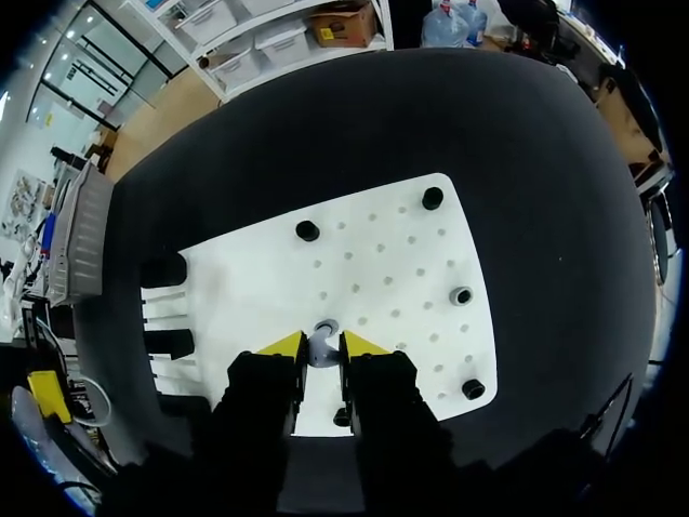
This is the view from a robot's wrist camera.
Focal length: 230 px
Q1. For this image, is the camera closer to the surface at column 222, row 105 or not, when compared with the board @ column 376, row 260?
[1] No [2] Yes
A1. [1] No

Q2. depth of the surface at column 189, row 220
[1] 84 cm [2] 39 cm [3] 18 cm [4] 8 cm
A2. [3] 18 cm

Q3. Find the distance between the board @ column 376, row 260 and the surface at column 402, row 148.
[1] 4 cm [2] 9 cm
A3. [2] 9 cm

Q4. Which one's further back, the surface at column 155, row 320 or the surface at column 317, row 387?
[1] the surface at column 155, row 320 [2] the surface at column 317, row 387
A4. [1] the surface at column 155, row 320

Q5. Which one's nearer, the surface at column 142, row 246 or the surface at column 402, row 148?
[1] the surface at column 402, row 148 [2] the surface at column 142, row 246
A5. [1] the surface at column 402, row 148

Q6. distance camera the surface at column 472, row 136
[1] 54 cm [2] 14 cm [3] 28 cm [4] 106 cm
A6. [2] 14 cm

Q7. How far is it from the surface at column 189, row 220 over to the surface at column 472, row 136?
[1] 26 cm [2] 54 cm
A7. [1] 26 cm

